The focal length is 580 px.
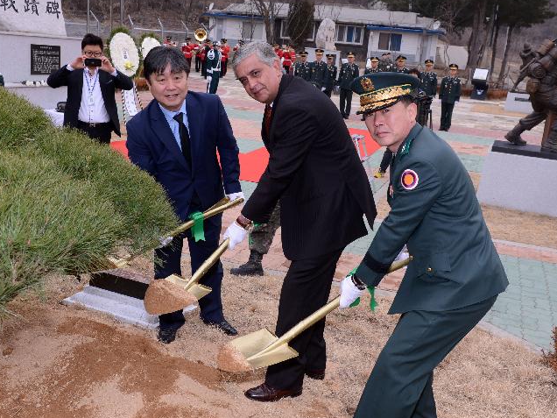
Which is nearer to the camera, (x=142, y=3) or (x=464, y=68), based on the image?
(x=464, y=68)

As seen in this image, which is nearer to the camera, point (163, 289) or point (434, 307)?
point (434, 307)

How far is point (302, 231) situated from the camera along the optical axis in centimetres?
315

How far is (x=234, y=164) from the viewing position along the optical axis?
12.3ft

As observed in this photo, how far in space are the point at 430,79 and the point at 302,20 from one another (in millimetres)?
29471

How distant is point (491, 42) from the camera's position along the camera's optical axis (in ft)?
138

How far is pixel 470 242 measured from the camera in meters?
2.47

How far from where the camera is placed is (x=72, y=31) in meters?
26.0

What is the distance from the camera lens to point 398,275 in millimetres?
5339

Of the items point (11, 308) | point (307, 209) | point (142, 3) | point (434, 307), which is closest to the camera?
point (434, 307)

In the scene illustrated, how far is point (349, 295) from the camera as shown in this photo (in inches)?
107

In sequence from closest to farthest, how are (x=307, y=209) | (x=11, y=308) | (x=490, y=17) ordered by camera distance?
(x=307, y=209) → (x=11, y=308) → (x=490, y=17)

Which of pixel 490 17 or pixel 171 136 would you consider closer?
pixel 171 136

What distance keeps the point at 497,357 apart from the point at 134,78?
15.6 m

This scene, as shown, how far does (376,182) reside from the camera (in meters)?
9.20

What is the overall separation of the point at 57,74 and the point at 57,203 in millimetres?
4546

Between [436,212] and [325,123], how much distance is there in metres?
0.86

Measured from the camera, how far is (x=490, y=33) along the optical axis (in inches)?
1524

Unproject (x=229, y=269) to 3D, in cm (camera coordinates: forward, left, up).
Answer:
(522, 45, -55)

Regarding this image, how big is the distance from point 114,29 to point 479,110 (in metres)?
14.2

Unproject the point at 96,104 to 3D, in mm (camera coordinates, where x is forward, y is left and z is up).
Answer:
(6089, 1931, 1108)

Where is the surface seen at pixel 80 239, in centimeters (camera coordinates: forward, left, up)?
(185, 63, -10)

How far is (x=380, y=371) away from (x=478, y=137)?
13.9m
